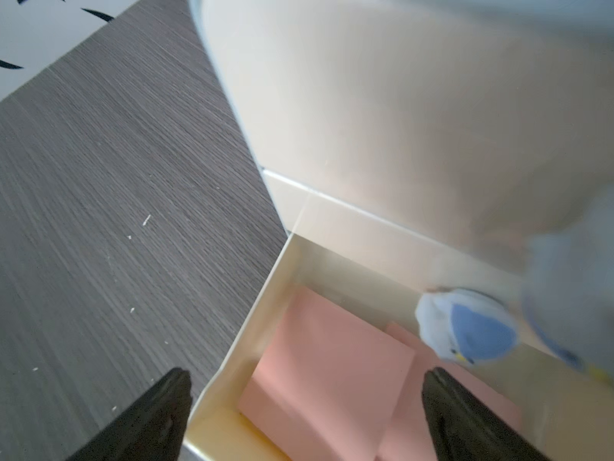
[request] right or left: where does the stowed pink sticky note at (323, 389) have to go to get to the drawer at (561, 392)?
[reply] right
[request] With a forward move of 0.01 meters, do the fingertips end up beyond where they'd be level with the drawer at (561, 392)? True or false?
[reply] false
